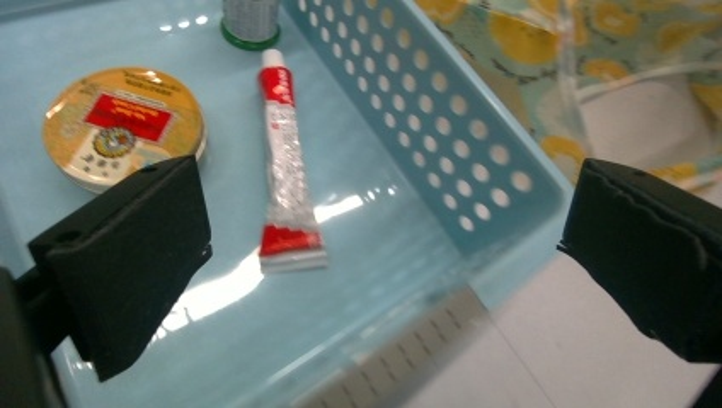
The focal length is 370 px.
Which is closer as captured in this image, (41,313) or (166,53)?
(41,313)

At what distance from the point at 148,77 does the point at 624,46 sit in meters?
0.38

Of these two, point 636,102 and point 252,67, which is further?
point 636,102

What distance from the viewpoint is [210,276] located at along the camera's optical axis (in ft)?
0.59

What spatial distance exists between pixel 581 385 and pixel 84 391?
237mm

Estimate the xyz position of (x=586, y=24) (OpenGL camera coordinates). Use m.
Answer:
(0.205, 0.164, -0.333)

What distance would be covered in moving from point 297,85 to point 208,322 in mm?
150

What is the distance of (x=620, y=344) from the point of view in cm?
21.3

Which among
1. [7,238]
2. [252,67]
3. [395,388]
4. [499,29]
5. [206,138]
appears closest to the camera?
[395,388]

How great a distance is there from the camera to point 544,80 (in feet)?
0.94

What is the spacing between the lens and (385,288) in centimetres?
19.6

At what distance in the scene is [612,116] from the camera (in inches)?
11.46

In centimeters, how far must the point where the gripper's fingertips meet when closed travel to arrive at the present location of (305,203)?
8.7

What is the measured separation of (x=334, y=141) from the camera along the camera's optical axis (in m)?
0.23

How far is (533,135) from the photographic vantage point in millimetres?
264

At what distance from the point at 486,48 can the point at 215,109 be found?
8.19 inches

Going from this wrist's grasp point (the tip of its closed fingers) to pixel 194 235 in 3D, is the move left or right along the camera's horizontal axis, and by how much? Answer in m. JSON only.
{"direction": "left", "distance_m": 0.041}

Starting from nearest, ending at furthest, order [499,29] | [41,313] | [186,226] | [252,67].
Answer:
[41,313]
[186,226]
[252,67]
[499,29]

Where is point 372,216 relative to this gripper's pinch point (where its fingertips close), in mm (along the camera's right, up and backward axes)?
(2, -12, -104)

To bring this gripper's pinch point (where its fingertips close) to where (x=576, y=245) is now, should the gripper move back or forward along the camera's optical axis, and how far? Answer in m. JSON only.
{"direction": "back", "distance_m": 0.024}

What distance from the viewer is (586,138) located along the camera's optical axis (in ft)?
0.90

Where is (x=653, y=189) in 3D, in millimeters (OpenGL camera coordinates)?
(56, 3, -70)

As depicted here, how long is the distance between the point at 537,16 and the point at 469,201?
0.685 ft

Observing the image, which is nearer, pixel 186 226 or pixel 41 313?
pixel 41 313

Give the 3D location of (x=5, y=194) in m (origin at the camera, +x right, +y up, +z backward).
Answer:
(-0.168, 0.005, -0.173)

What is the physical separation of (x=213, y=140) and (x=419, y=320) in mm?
158

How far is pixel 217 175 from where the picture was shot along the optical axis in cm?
20.2
